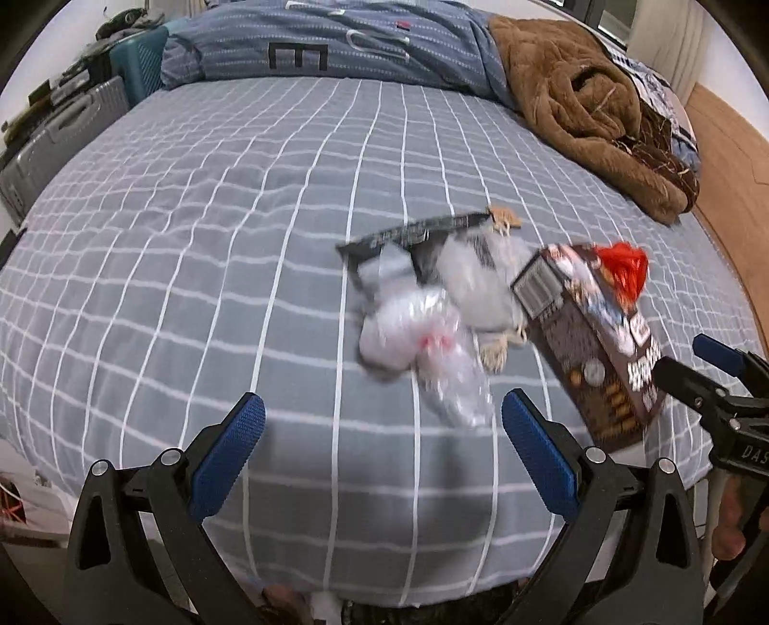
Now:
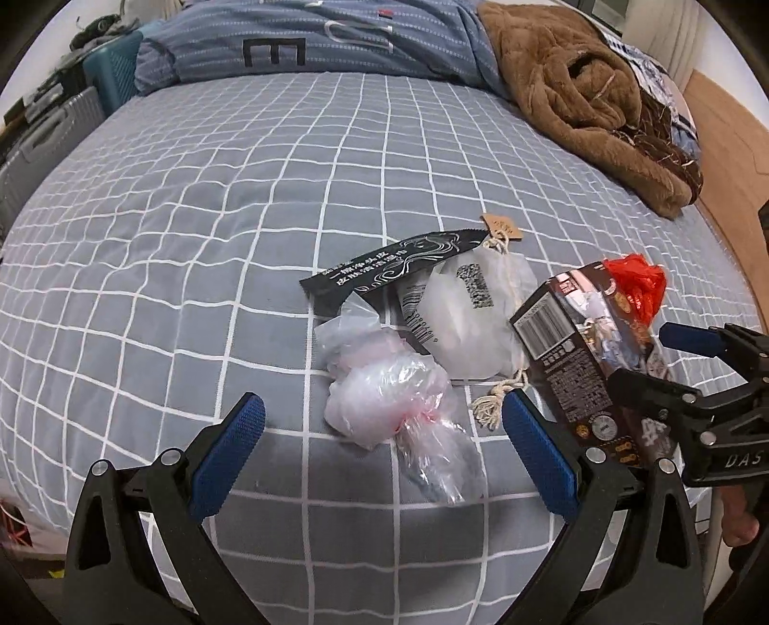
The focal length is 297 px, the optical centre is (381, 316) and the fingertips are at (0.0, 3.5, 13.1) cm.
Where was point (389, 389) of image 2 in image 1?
[417, 313]
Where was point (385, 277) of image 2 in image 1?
[410, 242]
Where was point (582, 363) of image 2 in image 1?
[571, 315]
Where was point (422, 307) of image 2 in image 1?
[439, 264]
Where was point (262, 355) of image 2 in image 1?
[303, 300]
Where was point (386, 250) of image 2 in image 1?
[408, 226]
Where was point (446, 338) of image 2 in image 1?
[458, 289]
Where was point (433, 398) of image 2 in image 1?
[451, 324]
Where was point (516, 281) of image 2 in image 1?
[516, 257]
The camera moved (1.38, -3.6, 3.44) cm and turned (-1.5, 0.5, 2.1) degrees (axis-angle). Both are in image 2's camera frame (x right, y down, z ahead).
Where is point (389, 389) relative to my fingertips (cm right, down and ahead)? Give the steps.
In image 1: (417, 313)
Lens distortion: small
Corrected for the turn = (417, 313) rotated by (1.5, -0.5, -2.1) degrees = (414, 304)
Disparity in y = 304 - 389 = -85 px
Pixels from centre = 304 - 316 = -12 px
Depth = (focal length * move down - pixels from centre * move ahead) / disparity = (297 * (-3.6) - (-12) * 3.44) / (-85) = (-1069.2 - (-41.28)) / (-85) = -1027.92 / (-85) = 12.1 cm
Right of the camera = (x - centre x) * depth / focal length = (389 - 381) * 12.1 / 297 = 0.3 cm
Down from the camera = (y - centre y) * depth / focal length = (389 - 316) * 12.1 / 297 = 3.0 cm
Offset = (right, down, depth) - fingertips = (0.3, 3.0, 12.1) - (0.0, 3.5, 13.1) = (0.3, -0.5, -1.0) cm
Between the fingers? yes
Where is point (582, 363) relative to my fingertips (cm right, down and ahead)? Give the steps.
In image 1: (571, 315)
Lens distortion: too large to triangulate
Depth by eye ~ 13.5 cm
Right of the camera ~ 11.1 cm
Down from the camera ~ 2.6 cm
Offset = (right, down, depth) - fingertips = (11.1, 2.6, 13.5) - (0.0, 3.5, 13.1) = (11.1, -0.9, 0.4) cm
Between the fingers? no
